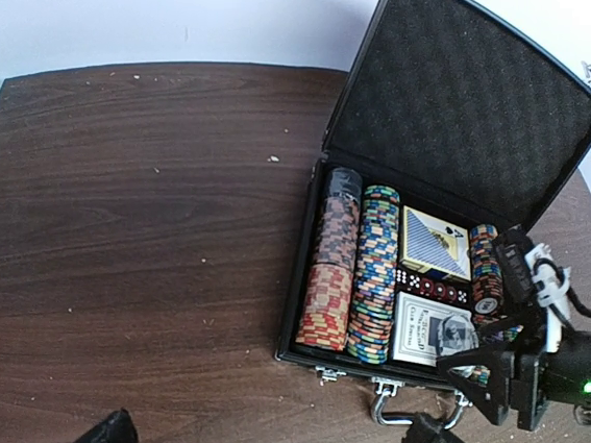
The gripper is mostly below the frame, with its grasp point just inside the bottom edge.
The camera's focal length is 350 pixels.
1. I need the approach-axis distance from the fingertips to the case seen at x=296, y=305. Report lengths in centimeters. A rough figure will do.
18
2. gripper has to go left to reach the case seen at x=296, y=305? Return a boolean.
False
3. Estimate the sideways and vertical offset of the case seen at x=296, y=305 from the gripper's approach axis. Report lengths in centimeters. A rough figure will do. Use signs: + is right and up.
2, -7
